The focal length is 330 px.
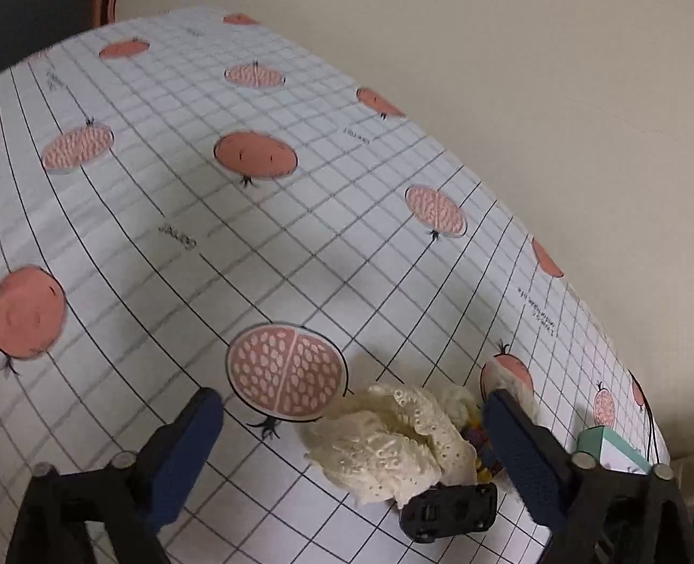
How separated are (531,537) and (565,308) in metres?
0.267

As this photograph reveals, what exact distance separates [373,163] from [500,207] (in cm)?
17.5

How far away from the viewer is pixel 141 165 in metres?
0.210

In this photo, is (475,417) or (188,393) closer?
(188,393)

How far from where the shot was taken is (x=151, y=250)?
18.4 cm

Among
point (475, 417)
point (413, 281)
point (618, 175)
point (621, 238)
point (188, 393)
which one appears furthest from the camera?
point (621, 238)

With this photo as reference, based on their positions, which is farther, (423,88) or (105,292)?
(423,88)

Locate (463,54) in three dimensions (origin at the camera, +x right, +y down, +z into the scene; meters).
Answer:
(0.152, -0.302, 0.338)

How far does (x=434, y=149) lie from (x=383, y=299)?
0.236 meters

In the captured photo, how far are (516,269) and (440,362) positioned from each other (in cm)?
16.8

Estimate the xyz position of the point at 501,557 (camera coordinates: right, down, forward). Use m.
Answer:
(0.121, 0.212, 0.166)

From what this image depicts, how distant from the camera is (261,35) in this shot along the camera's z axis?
1.265ft

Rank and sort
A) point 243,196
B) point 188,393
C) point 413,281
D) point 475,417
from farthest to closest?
point 413,281
point 243,196
point 475,417
point 188,393

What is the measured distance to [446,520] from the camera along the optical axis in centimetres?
14.8

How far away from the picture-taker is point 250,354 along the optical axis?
18.1 cm

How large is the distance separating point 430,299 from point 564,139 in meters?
0.300

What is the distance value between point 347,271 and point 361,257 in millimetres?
19

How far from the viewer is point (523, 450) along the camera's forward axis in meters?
0.075

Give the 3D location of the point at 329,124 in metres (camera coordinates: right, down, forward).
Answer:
(-0.019, -0.166, 0.317)

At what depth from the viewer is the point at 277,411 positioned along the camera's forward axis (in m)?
0.171

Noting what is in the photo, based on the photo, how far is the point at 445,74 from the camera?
367 mm

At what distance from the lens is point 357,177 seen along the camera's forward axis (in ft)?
0.951

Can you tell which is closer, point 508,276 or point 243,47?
point 508,276
